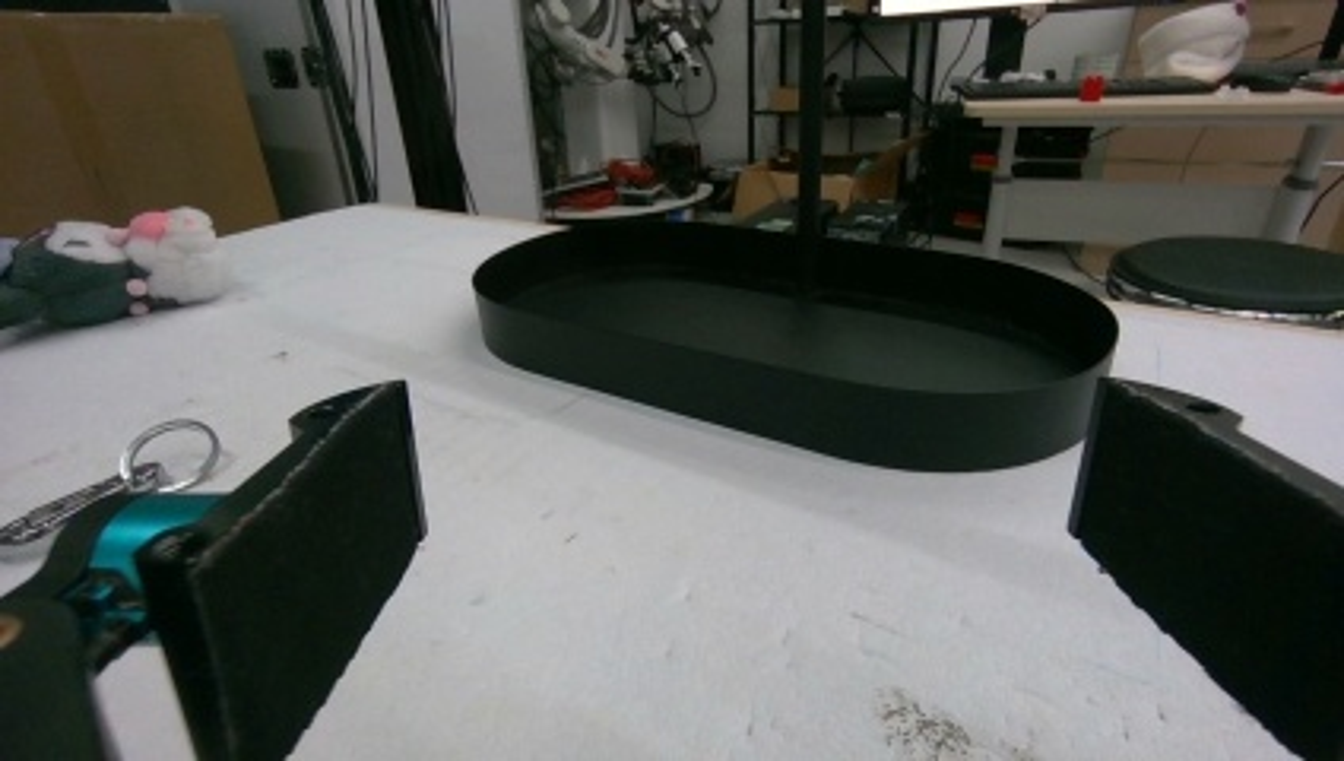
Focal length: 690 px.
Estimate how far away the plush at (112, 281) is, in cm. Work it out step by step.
Physical size ≈ 5.2 cm
Endpoints: (106, 227), (117, 318)
Size in pixels = √((117 - 106)² + (318 - 227)²) = 92 px
Depth = focal length · physical size / size in pixels = 690 · 5.2 / 92 = 39.0 cm
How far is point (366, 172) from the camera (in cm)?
134.2
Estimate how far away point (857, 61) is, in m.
2.964
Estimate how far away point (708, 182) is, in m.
3.332
